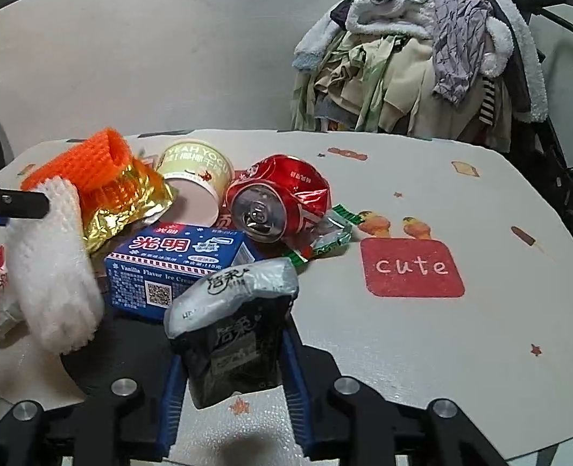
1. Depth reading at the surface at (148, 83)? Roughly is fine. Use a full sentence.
As far as I can tell, the surface at (148, 83) is 1054 millimeters from the camera.
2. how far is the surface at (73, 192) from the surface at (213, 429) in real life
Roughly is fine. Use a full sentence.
The 3D distance between the surface at (213, 429) and the surface at (73, 192) comes to 205 millimeters.
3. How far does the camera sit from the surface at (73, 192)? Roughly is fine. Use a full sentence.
In this image, the depth of the surface at (73, 192) is roughly 222 millimeters.
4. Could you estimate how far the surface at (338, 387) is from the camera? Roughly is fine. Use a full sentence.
The estimated depth of the surface at (338, 387) from the camera is 79 millimeters.
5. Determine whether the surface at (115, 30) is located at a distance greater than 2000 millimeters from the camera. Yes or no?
no
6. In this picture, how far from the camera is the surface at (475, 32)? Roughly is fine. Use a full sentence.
The distance between the camera and the surface at (475, 32) comes out to 587 millimeters.
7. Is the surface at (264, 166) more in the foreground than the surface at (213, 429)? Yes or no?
no
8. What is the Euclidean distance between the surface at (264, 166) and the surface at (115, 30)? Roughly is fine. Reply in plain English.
Straight-line distance, the surface at (264, 166) to the surface at (115, 30): 1031 millimeters.
